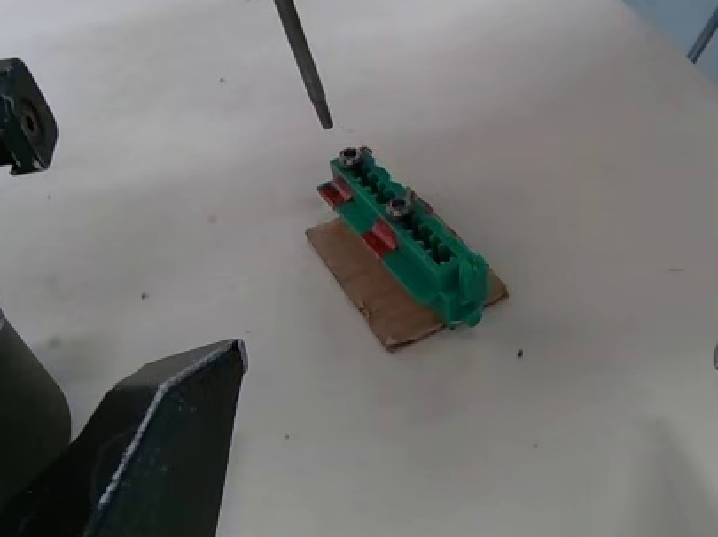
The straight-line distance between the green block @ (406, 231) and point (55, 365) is 0.074 m.
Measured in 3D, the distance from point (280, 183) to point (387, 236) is 0.046 m.
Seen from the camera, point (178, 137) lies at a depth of 0.195 m.
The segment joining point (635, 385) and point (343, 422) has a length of 0.053 m.
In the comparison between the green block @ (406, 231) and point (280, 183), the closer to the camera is the green block @ (406, 231).
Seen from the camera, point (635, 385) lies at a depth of 0.120 m.
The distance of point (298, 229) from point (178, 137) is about 0.054 m.
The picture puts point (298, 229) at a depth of 0.163 m.
